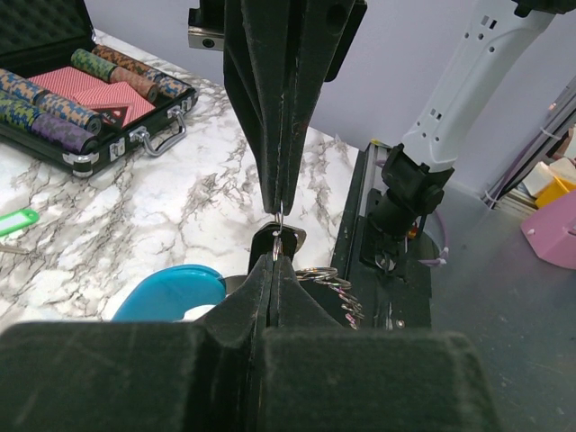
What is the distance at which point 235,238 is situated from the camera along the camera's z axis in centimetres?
45.6

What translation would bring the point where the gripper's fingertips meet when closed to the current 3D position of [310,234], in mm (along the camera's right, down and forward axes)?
(36, 2, 362)

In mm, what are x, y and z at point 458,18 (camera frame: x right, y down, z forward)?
(304, -365, 630)

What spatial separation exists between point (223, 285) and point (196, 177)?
38.6 cm

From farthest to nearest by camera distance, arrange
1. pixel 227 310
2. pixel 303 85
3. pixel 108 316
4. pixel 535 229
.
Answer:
pixel 535 229
pixel 108 316
pixel 303 85
pixel 227 310

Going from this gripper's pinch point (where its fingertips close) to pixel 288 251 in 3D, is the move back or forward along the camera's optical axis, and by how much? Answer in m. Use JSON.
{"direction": "forward", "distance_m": 0.019}

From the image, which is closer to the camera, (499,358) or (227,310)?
(227,310)

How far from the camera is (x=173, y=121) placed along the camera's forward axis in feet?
1.93

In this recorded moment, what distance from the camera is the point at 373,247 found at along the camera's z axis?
526 millimetres

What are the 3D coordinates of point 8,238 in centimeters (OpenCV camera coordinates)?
(-28.1, 1.9, 34.7)

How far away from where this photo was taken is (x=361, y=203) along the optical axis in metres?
0.61

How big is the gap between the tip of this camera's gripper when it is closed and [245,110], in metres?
0.08

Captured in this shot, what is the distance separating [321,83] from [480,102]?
1.117 feet

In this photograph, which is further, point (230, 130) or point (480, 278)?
point (230, 130)

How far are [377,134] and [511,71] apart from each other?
27.6 cm

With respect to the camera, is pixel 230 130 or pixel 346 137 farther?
pixel 346 137

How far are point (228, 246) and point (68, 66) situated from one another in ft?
1.39

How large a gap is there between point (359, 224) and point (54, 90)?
499mm

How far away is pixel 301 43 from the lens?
0.417 ft

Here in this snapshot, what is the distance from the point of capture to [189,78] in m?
0.74

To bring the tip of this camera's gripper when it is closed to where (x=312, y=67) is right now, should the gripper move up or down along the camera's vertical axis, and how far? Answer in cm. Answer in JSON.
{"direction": "up", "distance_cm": 7.6}

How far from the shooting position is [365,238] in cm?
53.7

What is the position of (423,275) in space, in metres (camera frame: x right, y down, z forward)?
(0.199, 0.083, 0.525)

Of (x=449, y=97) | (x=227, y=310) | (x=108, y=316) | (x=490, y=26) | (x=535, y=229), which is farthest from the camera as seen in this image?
(x=535, y=229)

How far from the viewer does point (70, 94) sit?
1.677 ft

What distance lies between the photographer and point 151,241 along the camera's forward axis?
0.41 m
